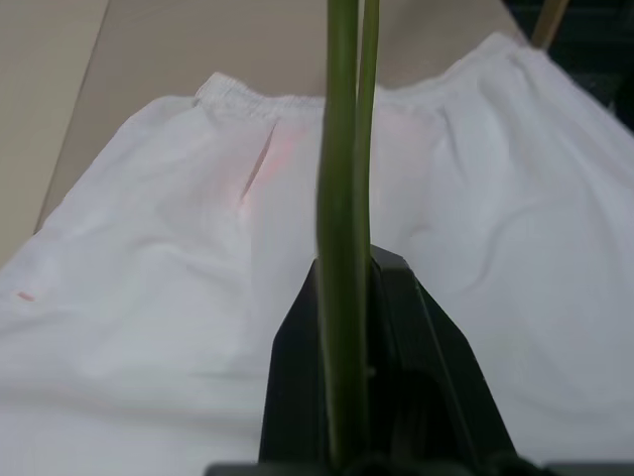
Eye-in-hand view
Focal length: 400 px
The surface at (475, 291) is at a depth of 21.8 cm.
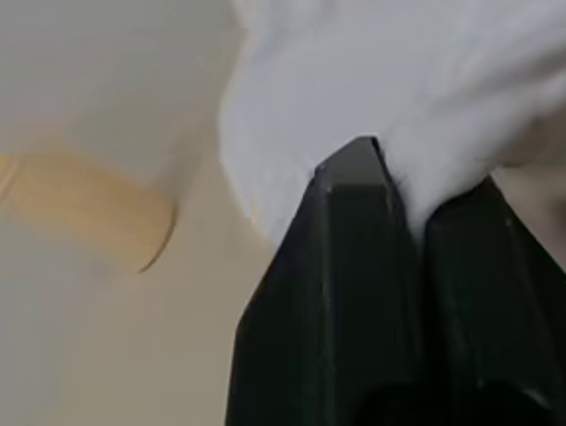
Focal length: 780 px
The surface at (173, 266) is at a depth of 52.9 cm.
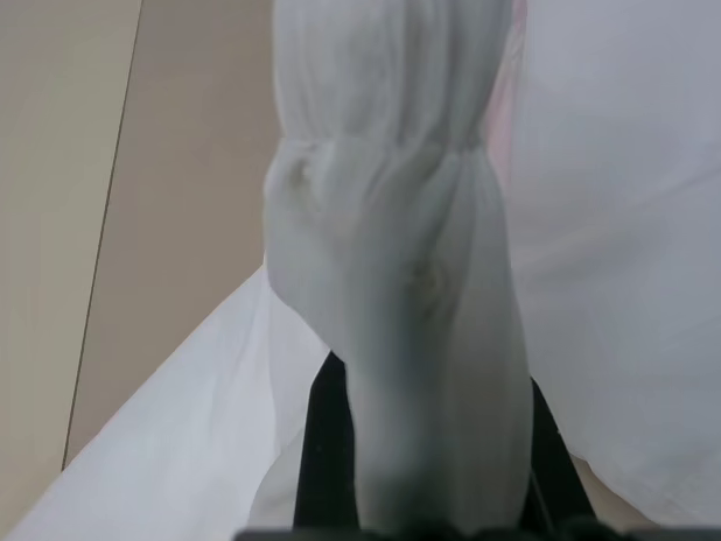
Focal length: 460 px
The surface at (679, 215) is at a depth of 17.8 cm.
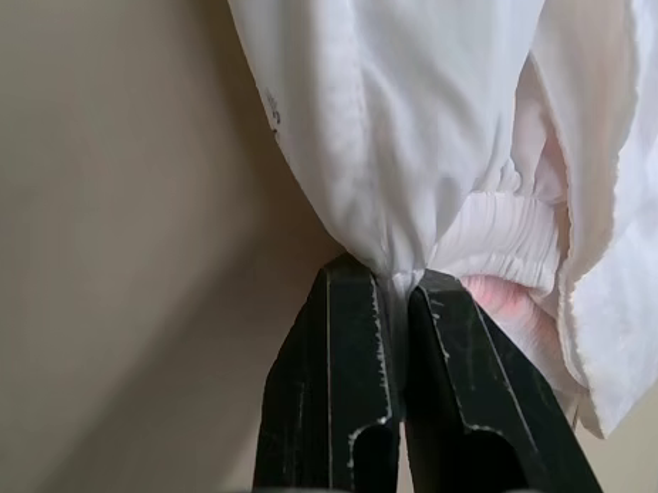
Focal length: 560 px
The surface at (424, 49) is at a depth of 7.2 cm.
